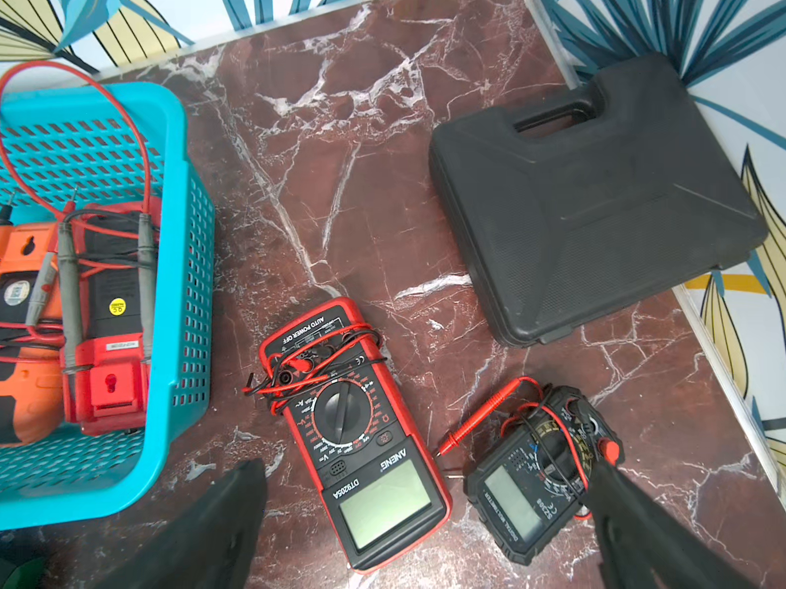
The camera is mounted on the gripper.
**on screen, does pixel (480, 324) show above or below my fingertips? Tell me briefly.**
In the image, pixel (480, 324) is above the fingertips.

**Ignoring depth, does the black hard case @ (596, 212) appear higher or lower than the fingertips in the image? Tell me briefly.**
The black hard case @ (596, 212) is higher in the image.

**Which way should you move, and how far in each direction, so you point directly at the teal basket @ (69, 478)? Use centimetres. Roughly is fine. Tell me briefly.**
About 22 cm left and 10 cm down.

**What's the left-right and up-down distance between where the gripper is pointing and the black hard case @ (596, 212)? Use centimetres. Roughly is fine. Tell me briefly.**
Move 14 cm right and 2 cm up.

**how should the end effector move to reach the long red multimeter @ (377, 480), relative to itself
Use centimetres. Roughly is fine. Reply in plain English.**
3 cm left, 15 cm down and 10 cm forward in the gripper frame.

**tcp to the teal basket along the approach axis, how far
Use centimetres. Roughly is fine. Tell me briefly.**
7 cm ahead.

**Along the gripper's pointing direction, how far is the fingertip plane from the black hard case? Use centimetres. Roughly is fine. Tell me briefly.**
20 cm along the approach axis.

